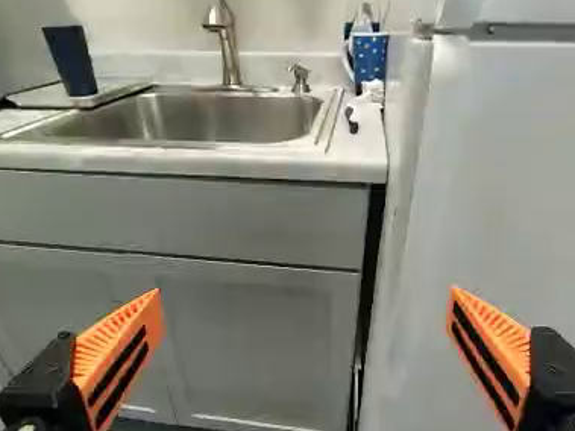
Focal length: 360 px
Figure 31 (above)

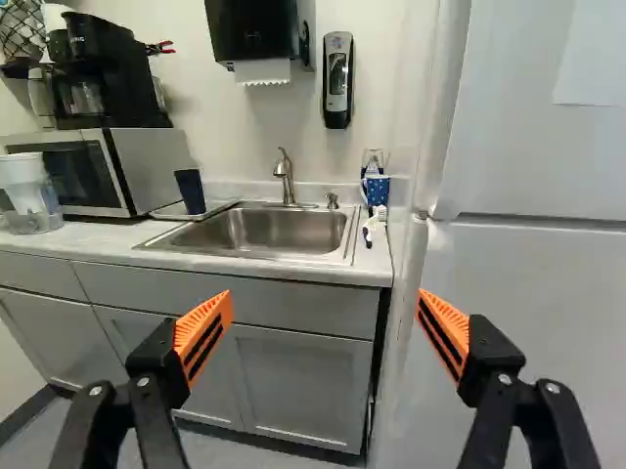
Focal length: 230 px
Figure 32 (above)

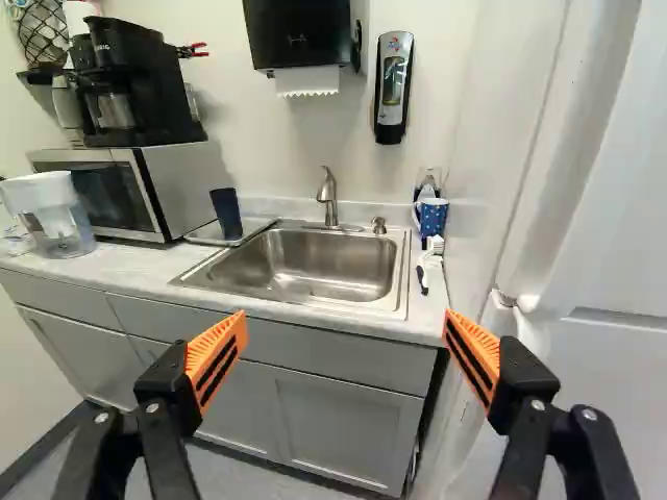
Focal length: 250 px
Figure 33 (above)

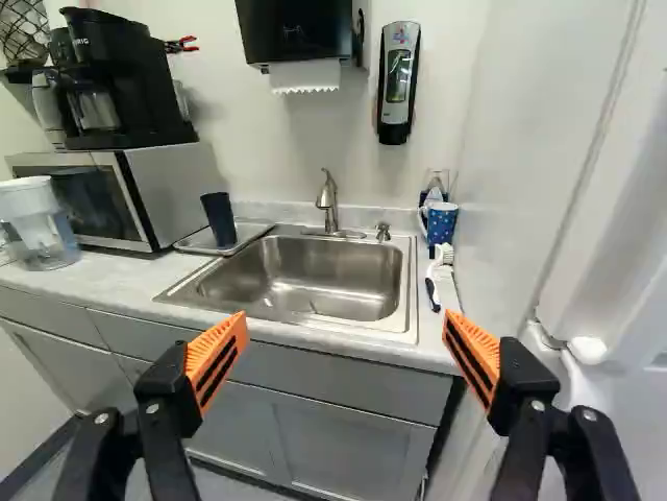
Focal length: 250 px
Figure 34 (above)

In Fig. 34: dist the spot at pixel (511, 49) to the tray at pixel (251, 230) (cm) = 88
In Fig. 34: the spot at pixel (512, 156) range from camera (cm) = 35
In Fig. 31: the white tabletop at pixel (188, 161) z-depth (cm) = 57
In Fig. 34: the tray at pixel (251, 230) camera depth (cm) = 97
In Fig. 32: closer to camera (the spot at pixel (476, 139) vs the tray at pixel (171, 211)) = spot at pixel (476, 139)
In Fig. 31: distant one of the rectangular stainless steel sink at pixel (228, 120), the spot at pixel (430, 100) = rectangular stainless steel sink at pixel (228, 120)
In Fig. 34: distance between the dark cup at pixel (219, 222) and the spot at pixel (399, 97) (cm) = 66
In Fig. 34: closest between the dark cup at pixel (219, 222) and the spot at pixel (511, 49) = spot at pixel (511, 49)
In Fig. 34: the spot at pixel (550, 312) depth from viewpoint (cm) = 23
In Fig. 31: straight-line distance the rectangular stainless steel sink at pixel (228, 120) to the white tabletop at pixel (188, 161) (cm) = 46
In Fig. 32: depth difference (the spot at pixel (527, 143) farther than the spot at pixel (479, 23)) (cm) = 5
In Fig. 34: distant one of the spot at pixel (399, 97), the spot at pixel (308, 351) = spot at pixel (399, 97)
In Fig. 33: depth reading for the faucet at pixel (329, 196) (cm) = 91
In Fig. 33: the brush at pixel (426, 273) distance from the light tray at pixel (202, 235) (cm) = 78
